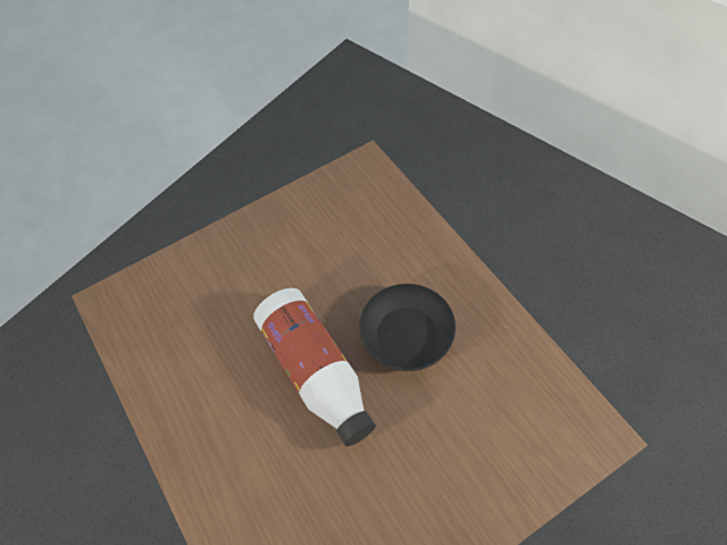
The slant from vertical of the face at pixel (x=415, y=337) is 90 degrees.
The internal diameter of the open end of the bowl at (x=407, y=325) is 8.3 centimeters.
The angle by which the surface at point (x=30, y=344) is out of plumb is 90 degrees.
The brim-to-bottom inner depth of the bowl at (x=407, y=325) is 1.9 centimeters.
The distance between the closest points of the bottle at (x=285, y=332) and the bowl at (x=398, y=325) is 2.0 centimeters.
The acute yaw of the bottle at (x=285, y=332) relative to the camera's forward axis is 29 degrees.
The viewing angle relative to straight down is 31 degrees.
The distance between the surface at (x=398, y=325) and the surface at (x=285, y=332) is 10.8 centimeters.
